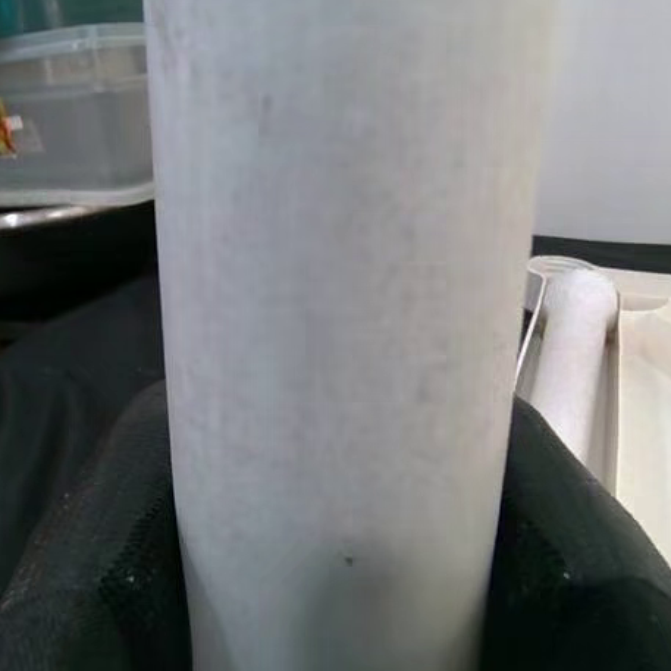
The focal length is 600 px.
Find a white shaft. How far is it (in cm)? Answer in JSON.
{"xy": [348, 125], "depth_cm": 4.9}
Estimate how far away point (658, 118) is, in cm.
51.7
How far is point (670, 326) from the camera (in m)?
0.333
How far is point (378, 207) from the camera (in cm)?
5.0
